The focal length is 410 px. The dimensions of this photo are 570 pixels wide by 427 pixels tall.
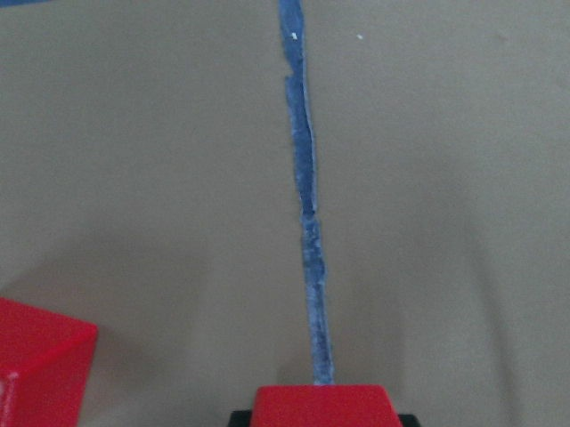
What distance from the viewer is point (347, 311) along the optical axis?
16.8 centimetres

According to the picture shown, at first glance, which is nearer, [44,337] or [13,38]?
[44,337]

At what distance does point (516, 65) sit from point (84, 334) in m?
0.201

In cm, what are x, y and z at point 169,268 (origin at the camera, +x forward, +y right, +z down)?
(17.1, -4.8, 2.3)

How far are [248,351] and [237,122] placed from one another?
9.5 centimetres

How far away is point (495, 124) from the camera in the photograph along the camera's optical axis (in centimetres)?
16.3

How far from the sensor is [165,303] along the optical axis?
17.2 centimetres

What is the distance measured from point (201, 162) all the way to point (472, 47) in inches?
4.62

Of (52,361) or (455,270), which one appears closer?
(52,361)

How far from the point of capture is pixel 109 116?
0.171 m

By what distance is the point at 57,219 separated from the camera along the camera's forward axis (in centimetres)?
17.3

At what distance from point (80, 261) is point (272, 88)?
0.108m

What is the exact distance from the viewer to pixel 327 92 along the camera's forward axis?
16.6cm

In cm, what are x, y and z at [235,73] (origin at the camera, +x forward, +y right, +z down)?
(16.7, -2.1, -5.6)

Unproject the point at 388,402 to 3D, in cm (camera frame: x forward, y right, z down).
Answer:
(14.3, 3.6, 6.6)

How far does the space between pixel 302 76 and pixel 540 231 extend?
0.372 feet

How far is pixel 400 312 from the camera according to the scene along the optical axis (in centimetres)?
16.7

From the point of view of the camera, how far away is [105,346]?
17.4 cm

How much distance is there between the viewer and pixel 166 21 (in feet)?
0.551

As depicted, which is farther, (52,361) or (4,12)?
(4,12)

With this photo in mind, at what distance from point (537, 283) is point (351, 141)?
0.306 ft
